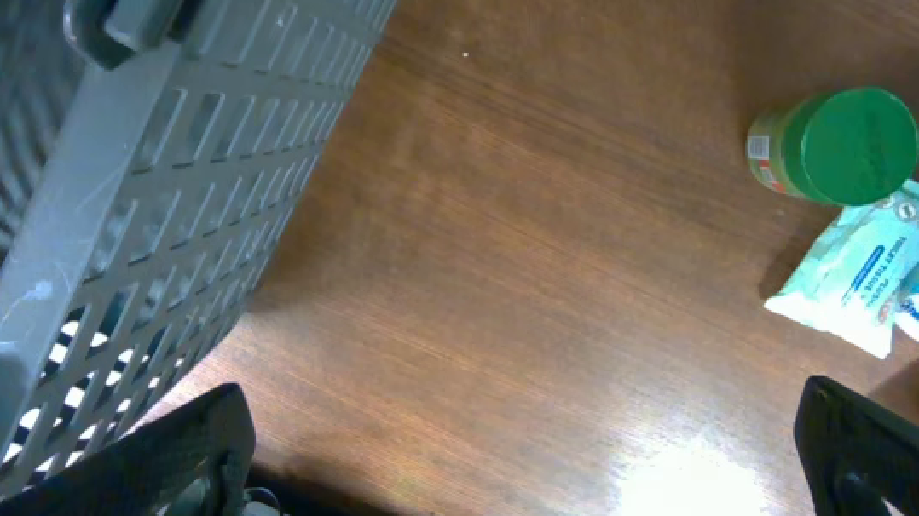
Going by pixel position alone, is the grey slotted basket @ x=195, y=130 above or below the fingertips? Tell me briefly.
In the photo, the grey slotted basket @ x=195, y=130 is above the fingertips.
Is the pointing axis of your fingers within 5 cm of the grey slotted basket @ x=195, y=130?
no
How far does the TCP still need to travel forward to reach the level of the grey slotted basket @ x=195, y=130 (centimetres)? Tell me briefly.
10 cm ahead.
